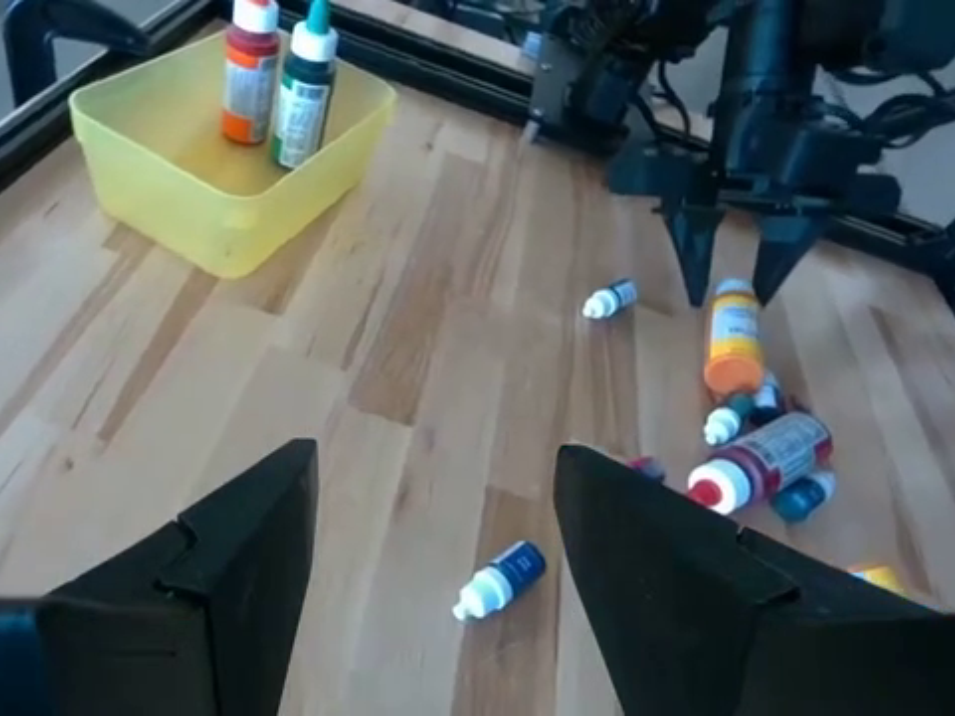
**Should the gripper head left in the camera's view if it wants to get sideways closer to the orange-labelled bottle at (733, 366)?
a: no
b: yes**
a

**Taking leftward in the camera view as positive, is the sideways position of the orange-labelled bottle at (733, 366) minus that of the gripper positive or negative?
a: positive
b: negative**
b

